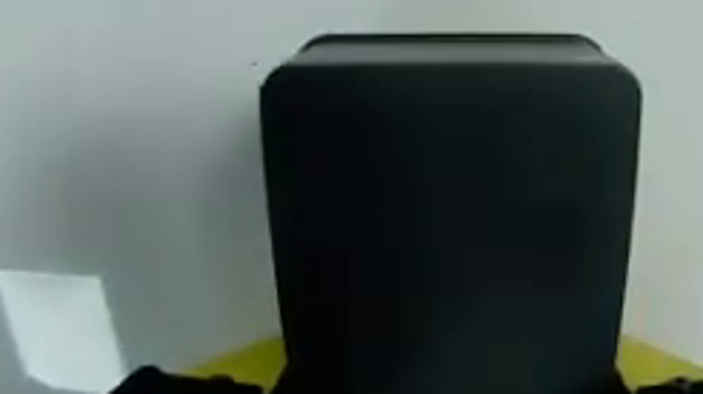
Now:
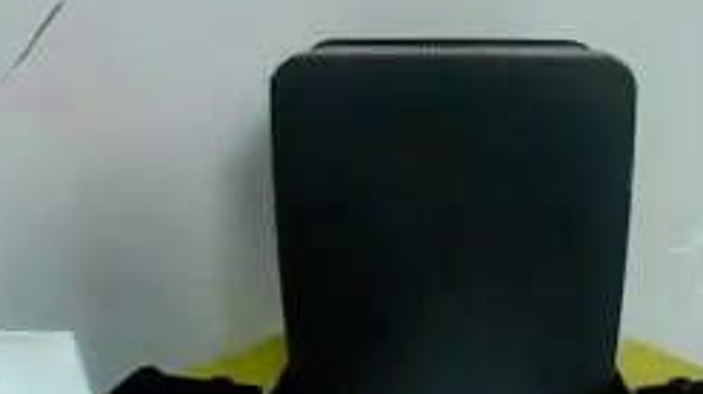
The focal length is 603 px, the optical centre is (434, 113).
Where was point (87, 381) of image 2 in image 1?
out of view
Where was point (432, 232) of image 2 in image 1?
moved
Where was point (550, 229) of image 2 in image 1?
moved
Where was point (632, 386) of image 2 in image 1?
on the gripper
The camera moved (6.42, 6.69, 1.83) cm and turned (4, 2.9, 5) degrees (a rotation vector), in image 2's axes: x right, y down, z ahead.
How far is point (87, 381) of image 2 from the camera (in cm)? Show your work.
Same point in image 1: out of view, so can't triangulate
Estimated depth ≈ 10.5 cm
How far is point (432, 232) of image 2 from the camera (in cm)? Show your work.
Same point in image 1: it moved, so can't triangulate
Estimated depth ≈ 7.5 cm
